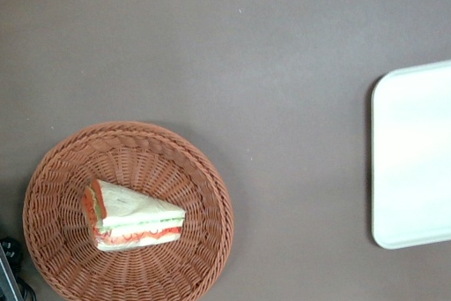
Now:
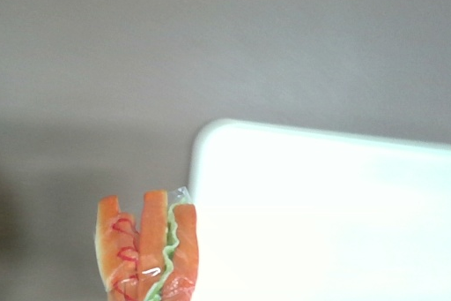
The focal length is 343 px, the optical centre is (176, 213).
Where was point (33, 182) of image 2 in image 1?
[256, 155]
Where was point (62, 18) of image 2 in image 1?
[264, 34]
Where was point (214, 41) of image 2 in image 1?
[371, 17]
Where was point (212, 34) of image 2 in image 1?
[369, 13]
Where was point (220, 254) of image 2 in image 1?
[400, 173]
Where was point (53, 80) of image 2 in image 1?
[262, 79]
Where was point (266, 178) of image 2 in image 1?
[426, 105]
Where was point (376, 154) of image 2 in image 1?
out of view
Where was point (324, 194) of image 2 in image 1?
out of view
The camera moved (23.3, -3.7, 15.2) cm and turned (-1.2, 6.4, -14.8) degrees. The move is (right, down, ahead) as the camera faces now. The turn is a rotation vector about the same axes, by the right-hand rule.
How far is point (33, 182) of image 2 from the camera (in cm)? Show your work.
Match in image 1: (256, 155)
Lens distortion: small
With the camera's turn undone = (256, 155) rotated by (1.2, -6.4, 14.8) degrees = (230, 166)
Disparity in x = 230 − 33 = 197 px
Pixels from centre = 230 − 176 = 54 px
Depth = (focal length × move right − pixels from centre × move ahead) ÷ disparity = (343 × 23.3 − 54 × 15.2) ÷ 197 = (7991.9 − 820.8) ÷ 197 = 7171.1 ÷ 197 = 36.4 cm
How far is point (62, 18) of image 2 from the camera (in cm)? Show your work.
Match in image 1: (264, 34)
Lens distortion: small
With the camera's turn undone = (264, 34) rotated by (1.2, -6.4, 14.8) degrees = (268, 53)
Disparity in x = 268 − 62 = 206 px
Pixels from centre = 268 − 176 = 92 px
Depth = (focal length × move right − pixels from centre × move ahead) ÷ disparity = (343 × 23.3 − 92 × 15.2) ÷ 206 = (7991.9 − 1398.4) ÷ 206 = 6593.5 ÷ 206 = 32.0 cm
